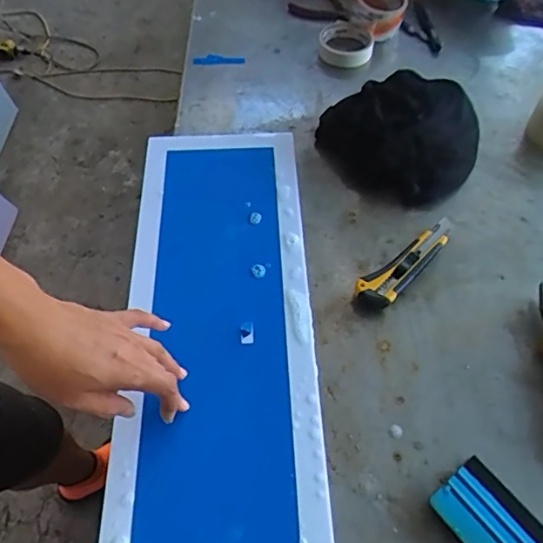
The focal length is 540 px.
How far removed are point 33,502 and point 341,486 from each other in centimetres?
94.5

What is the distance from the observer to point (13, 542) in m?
1.14

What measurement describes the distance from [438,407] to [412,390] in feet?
0.09

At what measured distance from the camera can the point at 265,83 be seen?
33.71 inches

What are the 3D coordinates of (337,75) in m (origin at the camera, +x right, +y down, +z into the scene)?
(0.102, -0.304, 0.839)

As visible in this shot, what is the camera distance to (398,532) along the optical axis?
1.552ft

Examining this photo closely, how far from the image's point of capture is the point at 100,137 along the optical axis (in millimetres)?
1837

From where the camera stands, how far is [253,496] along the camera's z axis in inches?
24.87

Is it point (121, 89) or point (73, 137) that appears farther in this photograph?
point (121, 89)

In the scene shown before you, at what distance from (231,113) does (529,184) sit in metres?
0.42

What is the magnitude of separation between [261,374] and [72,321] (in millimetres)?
256

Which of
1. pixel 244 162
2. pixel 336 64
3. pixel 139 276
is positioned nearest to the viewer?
pixel 139 276

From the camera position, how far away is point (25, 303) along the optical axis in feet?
1.32

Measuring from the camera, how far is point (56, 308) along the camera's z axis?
0.43 m

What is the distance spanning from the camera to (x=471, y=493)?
0.48 m

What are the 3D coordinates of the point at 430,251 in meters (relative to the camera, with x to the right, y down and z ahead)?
(0.184, -0.023, 0.626)

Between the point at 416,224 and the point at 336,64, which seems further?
the point at 336,64

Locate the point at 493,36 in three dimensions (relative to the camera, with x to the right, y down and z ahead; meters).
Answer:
(0.381, -0.401, 0.926)

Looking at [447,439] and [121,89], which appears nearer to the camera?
[447,439]

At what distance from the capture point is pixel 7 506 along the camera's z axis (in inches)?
46.08

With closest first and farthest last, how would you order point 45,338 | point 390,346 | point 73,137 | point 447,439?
point 45,338
point 447,439
point 390,346
point 73,137

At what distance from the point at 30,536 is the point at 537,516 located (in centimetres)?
106.0

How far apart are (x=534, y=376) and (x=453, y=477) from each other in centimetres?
14.3
